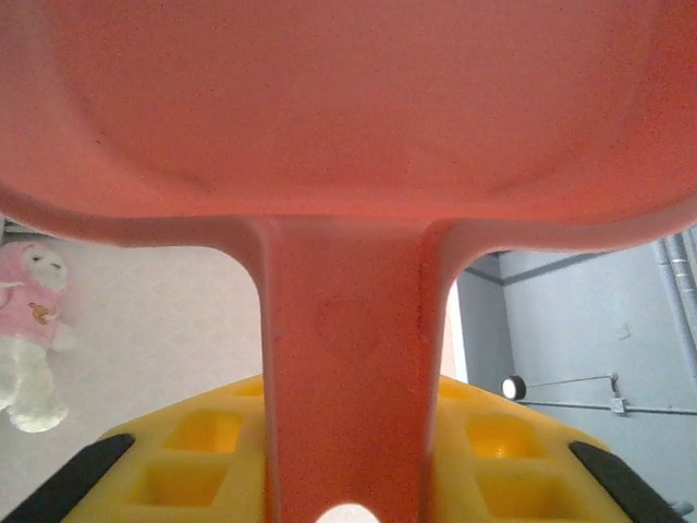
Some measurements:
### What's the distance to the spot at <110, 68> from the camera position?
10.8 cm

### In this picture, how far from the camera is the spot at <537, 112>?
10.9 cm

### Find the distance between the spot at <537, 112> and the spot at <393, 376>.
8.1 cm

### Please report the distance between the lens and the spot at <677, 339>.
224.3 cm

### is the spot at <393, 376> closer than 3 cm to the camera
No

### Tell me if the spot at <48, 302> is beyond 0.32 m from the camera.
Yes

